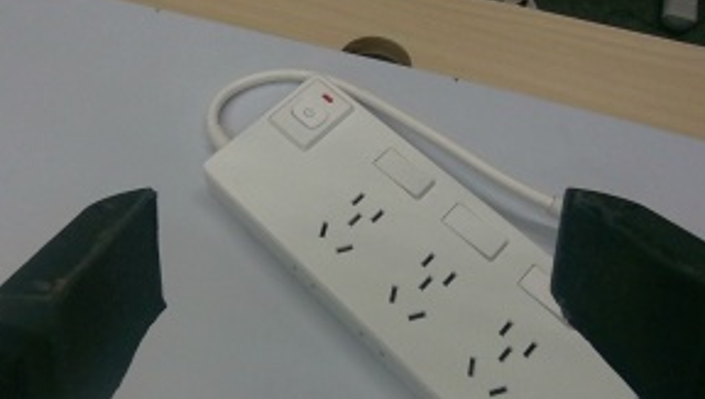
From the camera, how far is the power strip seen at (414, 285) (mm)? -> about 244 mm
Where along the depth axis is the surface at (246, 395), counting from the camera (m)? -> about 0.242 m
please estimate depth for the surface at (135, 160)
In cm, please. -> about 29.2 cm
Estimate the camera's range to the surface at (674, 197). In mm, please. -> about 300 mm
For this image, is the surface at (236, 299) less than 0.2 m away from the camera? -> nope
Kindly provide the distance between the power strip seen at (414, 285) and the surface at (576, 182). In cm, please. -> about 11.9 cm
